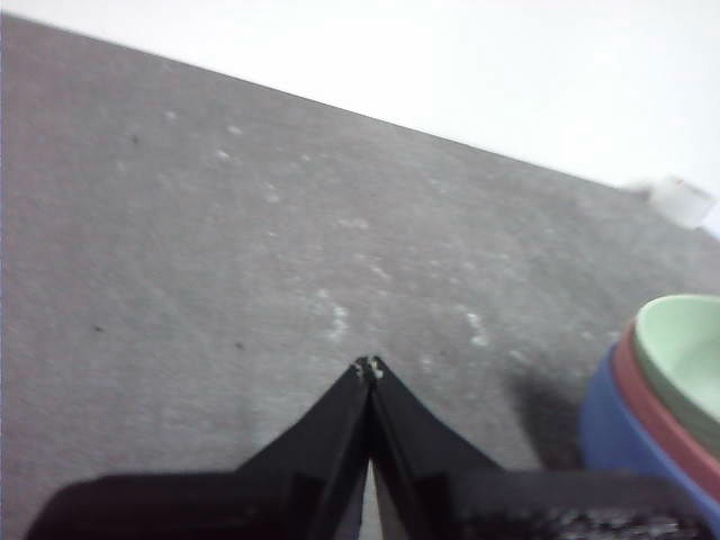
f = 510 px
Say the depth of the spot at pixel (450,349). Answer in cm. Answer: approximately 37.6 centimetres
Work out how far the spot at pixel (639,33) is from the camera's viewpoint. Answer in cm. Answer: approximately 85.8 centimetres
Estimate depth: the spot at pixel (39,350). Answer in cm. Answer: approximately 24.8 centimetres
